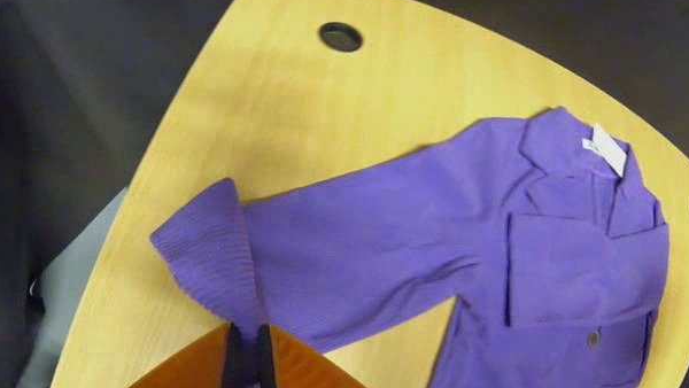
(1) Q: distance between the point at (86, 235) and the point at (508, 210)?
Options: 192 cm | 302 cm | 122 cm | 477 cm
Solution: 122 cm
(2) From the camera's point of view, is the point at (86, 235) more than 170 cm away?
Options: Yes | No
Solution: No
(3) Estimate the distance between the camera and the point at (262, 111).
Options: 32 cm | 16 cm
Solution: 32 cm
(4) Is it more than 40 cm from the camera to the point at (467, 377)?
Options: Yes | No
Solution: No
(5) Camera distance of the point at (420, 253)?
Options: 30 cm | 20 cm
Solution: 30 cm
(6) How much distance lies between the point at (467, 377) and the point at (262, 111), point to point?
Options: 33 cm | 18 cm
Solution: 33 cm
